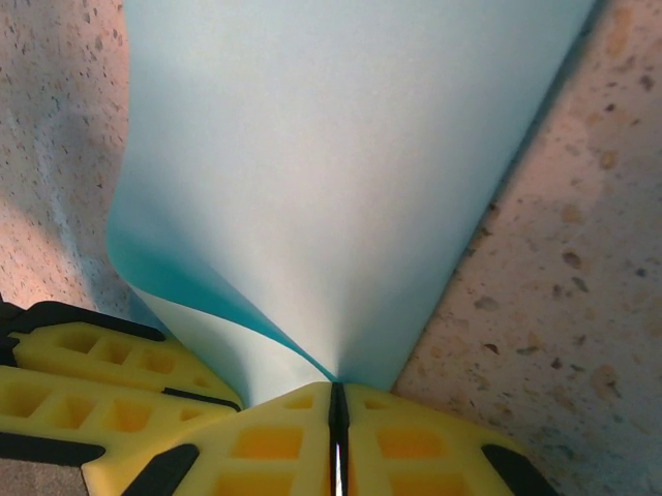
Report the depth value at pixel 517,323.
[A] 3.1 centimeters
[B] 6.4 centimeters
B
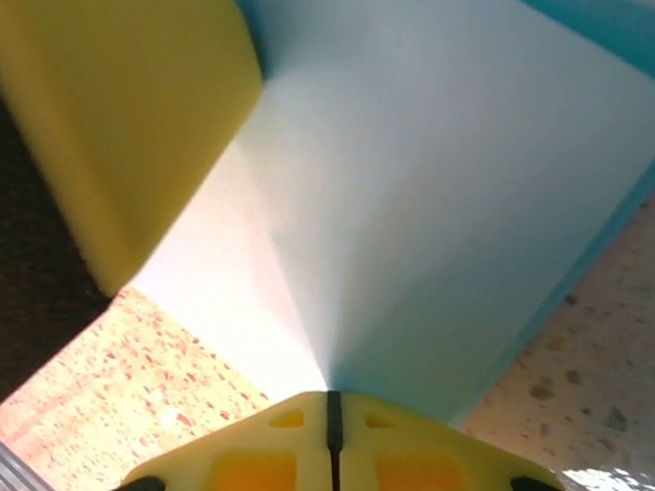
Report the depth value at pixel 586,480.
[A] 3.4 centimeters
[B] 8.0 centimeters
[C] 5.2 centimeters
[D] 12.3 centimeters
B
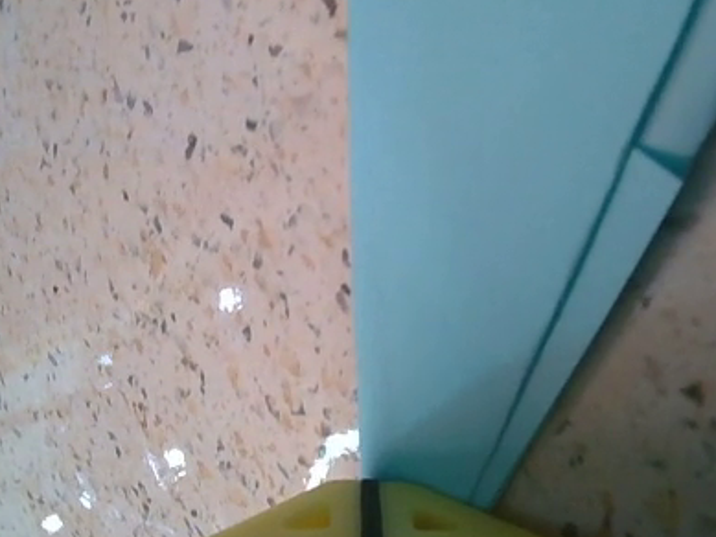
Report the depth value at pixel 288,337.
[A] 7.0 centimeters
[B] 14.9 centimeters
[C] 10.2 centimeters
C
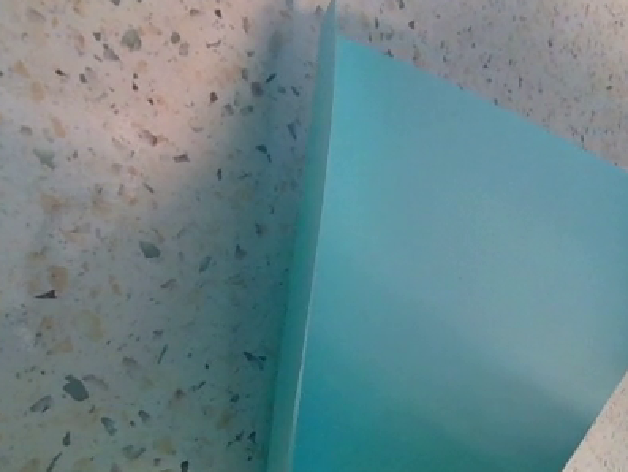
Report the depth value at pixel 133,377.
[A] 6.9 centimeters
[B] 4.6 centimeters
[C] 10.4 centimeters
C
